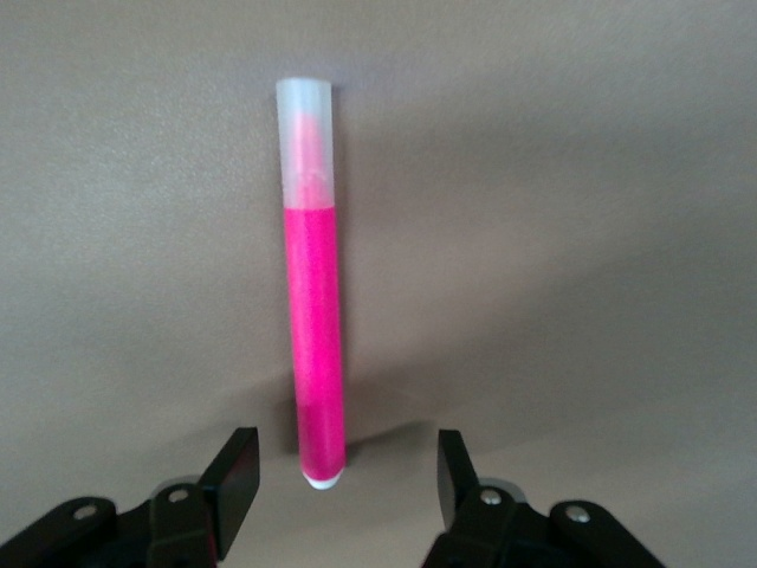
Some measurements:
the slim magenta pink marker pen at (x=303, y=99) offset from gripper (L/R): 1 cm left
